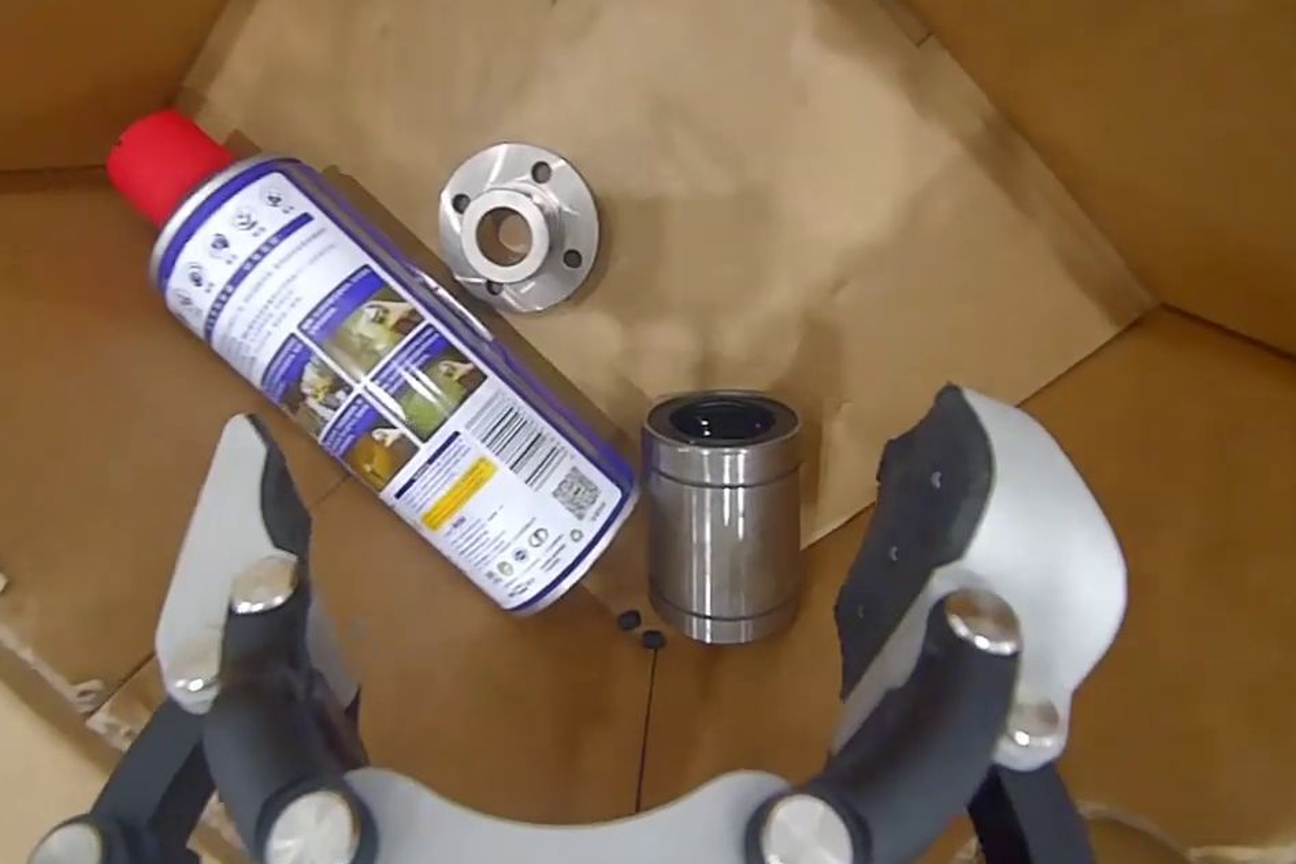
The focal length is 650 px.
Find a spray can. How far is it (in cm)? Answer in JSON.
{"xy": [263, 260], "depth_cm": 18.4}
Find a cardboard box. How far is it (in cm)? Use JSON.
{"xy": [908, 85], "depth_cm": 19.2}
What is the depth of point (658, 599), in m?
0.220
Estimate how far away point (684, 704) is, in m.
0.231
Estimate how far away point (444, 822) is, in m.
0.058
